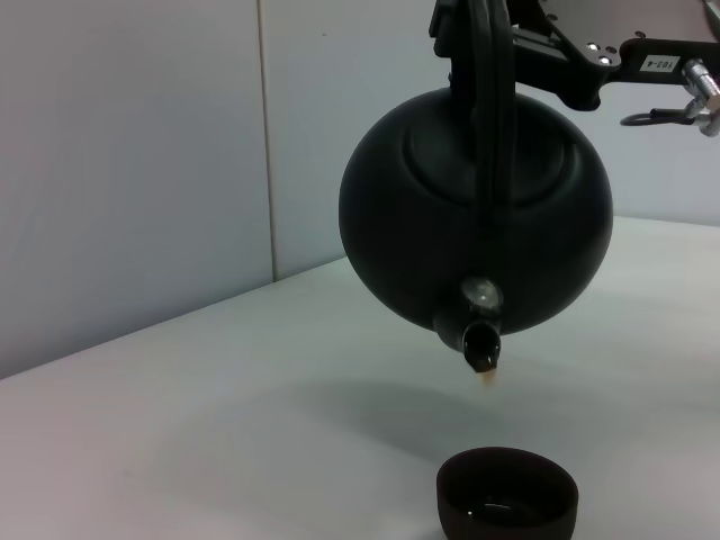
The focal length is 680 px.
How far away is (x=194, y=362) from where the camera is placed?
449 mm

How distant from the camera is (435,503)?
29.7 cm

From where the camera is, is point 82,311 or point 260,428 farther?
point 82,311

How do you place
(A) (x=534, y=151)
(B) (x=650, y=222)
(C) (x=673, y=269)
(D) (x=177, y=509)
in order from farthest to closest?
1. (B) (x=650, y=222)
2. (C) (x=673, y=269)
3. (D) (x=177, y=509)
4. (A) (x=534, y=151)

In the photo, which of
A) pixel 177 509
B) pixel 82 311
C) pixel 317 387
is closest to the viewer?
pixel 177 509

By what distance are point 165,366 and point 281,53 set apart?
0.283 metres

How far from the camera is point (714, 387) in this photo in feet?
1.284

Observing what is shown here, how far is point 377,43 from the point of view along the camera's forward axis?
66.9 centimetres

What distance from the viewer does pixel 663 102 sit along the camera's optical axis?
761 millimetres

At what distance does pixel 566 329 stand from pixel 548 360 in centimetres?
5.8

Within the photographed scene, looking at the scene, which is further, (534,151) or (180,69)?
(180,69)

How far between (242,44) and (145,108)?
10.3cm

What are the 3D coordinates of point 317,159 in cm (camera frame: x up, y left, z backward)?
(10.5, 3.2, -63.4)

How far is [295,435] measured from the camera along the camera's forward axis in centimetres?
35.5

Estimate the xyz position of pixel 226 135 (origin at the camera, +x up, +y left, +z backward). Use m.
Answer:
(0.110, 0.100, -0.548)

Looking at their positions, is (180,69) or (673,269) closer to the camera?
(180,69)

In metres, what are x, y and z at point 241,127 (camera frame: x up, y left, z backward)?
(0.118, 0.090, -0.558)

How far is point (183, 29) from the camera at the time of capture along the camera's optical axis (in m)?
0.500

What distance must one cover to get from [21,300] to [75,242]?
5.1cm

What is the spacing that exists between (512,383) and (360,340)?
0.376 ft

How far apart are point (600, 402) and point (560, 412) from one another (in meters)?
0.026

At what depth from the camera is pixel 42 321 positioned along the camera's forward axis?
461 mm

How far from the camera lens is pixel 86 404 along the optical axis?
39.9 cm
